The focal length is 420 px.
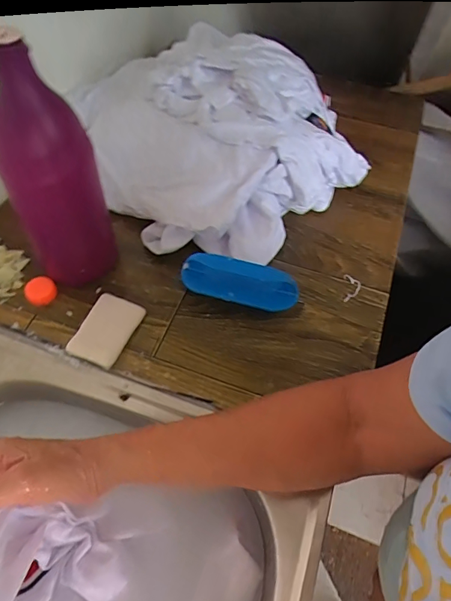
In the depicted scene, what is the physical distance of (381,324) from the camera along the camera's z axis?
0.469m

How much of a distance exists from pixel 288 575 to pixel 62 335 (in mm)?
306

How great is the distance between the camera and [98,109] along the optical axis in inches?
22.73

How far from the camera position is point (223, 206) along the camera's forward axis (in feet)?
1.542

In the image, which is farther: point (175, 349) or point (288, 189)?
point (288, 189)

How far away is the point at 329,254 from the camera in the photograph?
52.4cm

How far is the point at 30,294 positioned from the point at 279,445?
1.018 feet

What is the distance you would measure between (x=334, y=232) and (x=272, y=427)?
0.298 metres

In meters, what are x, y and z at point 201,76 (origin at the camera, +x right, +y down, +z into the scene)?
(-0.029, -0.275, 0.517)

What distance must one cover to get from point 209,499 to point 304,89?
48.3 centimetres

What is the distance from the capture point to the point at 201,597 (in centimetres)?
35.2

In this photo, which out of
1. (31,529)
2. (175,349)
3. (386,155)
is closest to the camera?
(31,529)

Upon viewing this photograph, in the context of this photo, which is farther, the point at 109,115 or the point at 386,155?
the point at 386,155

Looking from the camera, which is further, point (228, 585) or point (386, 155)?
point (386, 155)

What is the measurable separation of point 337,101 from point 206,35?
11.66 inches

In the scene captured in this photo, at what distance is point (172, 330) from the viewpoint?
45.5 centimetres

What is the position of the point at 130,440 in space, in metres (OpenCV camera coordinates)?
(-0.074, 0.109, 0.328)

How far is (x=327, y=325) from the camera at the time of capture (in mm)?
467

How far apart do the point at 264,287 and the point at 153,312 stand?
12.4cm

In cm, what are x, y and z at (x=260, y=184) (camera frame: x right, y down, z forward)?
(4.0, -13.4, 48.7)

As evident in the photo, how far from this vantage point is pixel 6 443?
12.46 inches

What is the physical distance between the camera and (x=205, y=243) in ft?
1.617

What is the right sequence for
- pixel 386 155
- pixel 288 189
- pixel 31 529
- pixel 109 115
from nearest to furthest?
pixel 31 529
pixel 288 189
pixel 109 115
pixel 386 155
